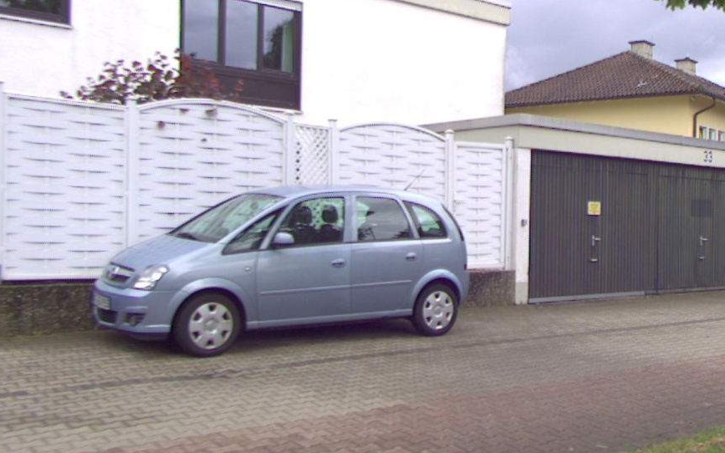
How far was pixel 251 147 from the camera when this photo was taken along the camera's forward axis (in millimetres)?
10251

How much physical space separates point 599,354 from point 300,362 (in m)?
2.95

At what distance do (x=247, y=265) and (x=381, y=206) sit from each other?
2766 mm

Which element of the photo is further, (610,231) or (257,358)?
(610,231)

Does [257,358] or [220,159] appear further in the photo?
[220,159]

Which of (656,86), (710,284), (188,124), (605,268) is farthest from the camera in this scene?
(656,86)

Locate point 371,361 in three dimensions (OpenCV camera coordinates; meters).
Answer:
(0.10, 1.18, 7.60)

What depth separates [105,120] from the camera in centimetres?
939

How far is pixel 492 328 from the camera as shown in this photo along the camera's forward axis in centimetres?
967

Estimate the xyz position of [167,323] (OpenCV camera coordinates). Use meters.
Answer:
(-1.73, 0.85, 7.83)

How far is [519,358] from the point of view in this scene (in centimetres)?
781

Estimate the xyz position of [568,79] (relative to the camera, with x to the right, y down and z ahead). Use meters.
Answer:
(8.99, -6.19, 35.50)

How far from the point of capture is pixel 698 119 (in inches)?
1211

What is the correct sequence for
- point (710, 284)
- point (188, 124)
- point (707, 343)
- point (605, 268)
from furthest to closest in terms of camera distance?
point (710, 284), point (605, 268), point (188, 124), point (707, 343)

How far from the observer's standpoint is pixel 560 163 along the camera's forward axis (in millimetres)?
12901

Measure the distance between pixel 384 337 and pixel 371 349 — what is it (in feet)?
2.03

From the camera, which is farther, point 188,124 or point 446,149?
point 446,149

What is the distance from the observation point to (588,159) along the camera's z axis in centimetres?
1328

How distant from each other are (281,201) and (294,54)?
9.44m

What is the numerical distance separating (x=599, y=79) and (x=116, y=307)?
29421mm

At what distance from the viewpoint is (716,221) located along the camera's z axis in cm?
1527

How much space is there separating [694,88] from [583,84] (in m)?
5.78

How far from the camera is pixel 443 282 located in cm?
935
